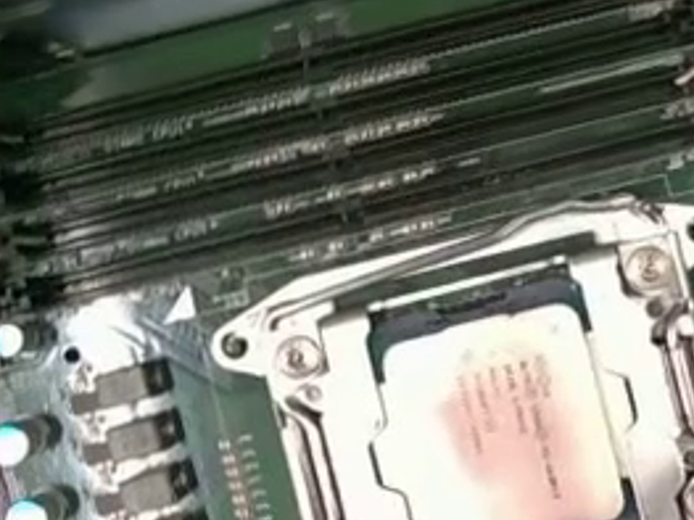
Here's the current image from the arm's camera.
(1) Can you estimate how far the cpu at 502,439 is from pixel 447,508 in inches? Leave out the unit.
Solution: 0.7
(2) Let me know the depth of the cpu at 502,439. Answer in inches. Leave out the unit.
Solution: 7.8
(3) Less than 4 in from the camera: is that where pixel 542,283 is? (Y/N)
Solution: N
